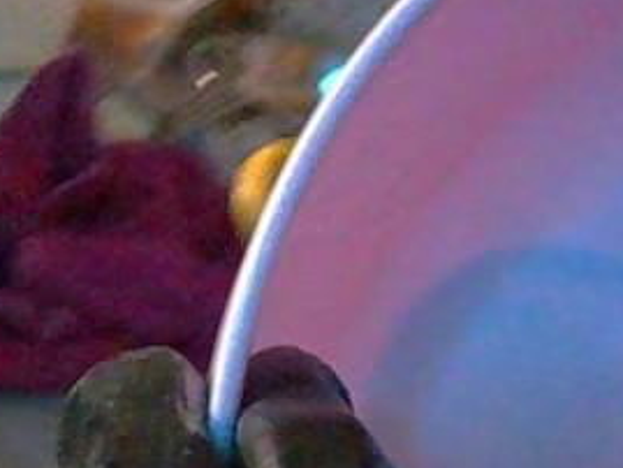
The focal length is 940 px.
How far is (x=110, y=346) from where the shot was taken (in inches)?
10.03

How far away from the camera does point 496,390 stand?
0.436ft

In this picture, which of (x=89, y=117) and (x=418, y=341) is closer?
(x=418, y=341)

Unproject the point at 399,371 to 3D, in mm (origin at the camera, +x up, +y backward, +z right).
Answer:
(-18, -127, 12)

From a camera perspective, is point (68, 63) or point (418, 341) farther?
point (68, 63)

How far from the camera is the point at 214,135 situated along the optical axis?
414 mm

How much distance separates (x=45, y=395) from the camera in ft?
0.819

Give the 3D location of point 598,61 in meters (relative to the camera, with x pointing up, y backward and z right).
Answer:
(0.021, -0.127, 0.036)

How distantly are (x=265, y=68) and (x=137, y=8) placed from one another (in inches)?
4.19

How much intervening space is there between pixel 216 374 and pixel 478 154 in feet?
0.186

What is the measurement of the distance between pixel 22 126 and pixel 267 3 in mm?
311

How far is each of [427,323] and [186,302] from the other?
14.3cm

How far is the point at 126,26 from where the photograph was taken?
41.4 cm

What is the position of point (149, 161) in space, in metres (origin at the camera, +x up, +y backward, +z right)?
(0.024, -0.304, -0.053)

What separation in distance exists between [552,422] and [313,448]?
0.074 m

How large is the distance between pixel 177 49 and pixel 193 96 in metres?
0.030

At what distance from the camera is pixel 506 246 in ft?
0.442

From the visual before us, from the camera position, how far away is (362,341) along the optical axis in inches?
4.84

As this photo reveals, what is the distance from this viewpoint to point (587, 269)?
13.9 centimetres

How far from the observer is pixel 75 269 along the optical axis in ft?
0.841
